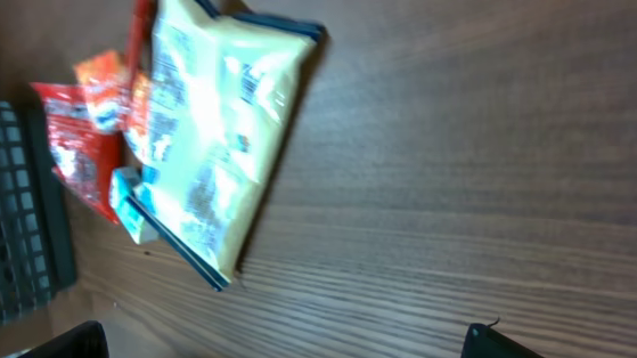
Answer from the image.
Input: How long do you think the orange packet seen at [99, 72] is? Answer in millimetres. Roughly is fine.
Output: 76
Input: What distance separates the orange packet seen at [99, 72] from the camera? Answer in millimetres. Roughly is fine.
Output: 374
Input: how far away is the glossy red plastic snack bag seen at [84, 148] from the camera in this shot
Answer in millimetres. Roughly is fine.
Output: 417
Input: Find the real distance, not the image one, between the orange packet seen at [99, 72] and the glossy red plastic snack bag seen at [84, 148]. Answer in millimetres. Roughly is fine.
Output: 92
